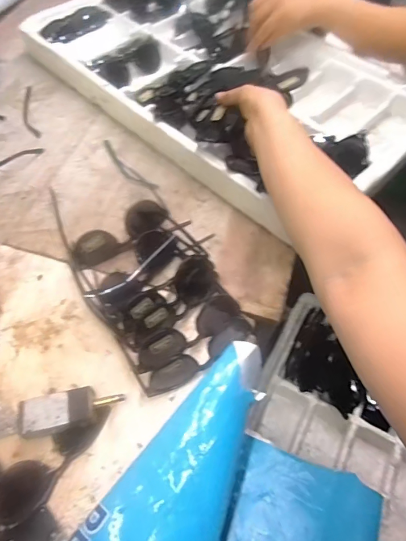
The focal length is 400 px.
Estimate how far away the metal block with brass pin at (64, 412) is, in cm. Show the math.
Edges: (17, 422), (126, 397)
Actual size ≈ 11.9 cm
Size in pixels = √((126 - 17)² + (422 - 397)²) = 112 px
Depth = focal length · actual size / size in pixels = 400 · 11.9 / 112 = 42.5 cm
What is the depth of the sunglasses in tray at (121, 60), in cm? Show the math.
Edges: (96, 74), (158, 43)
Actual size ≈ 12.9 cm
Size in pixels = √((158 - 96)² + (74 - 43)²) = 69 px
Depth = focal length · actual size / size in pixels = 400 · 12.9 / 69 = 74.8 cm
